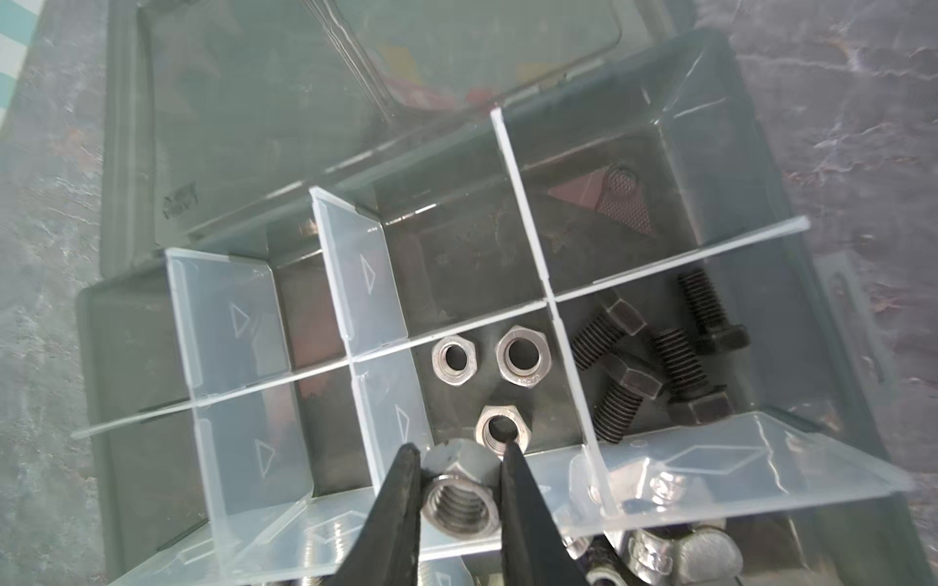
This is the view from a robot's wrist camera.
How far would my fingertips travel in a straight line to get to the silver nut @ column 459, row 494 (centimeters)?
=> 0.7 centimeters.
